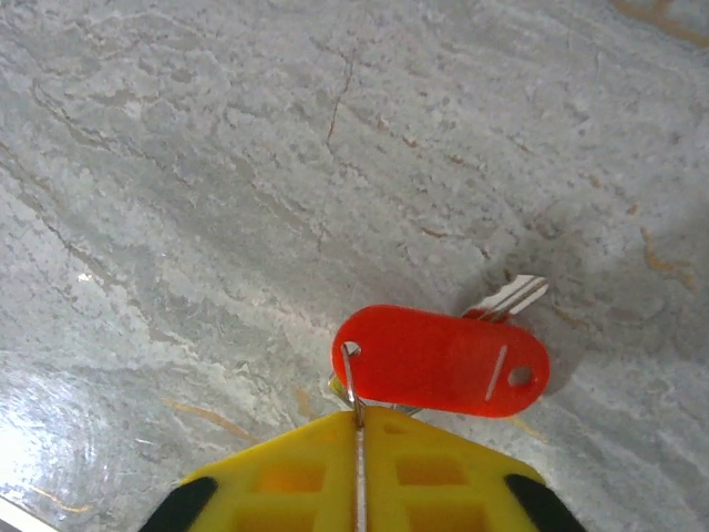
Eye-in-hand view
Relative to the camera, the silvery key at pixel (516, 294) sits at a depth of 97 millimetres.
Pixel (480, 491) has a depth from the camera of 60 millimetres.
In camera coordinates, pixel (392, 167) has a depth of 98 millimetres.
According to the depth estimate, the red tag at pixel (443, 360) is 92 millimetres from the camera.
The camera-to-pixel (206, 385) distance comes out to 119 millimetres.
